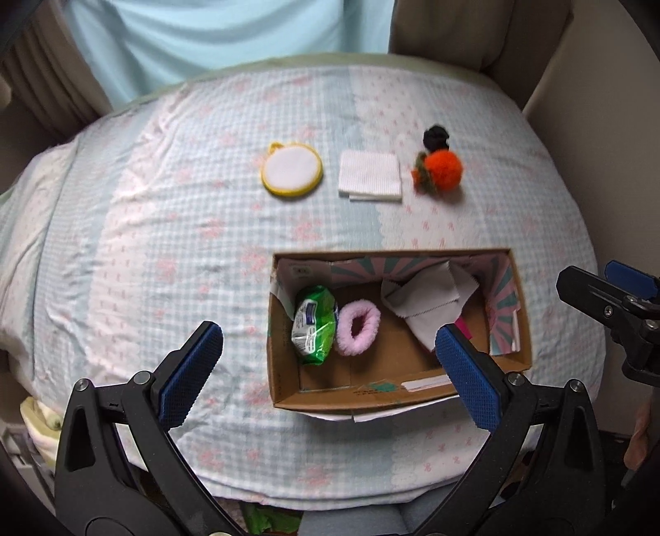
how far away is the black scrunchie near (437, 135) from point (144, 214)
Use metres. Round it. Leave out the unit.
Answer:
0.60
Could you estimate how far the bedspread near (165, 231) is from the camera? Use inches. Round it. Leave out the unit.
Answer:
16
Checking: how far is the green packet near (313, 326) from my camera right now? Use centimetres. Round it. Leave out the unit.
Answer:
30
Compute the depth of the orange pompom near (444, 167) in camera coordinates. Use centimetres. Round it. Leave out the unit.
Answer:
38
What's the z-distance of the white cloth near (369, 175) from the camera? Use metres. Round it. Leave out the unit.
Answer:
0.43
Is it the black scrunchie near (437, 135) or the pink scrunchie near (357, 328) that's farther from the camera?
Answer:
black scrunchie
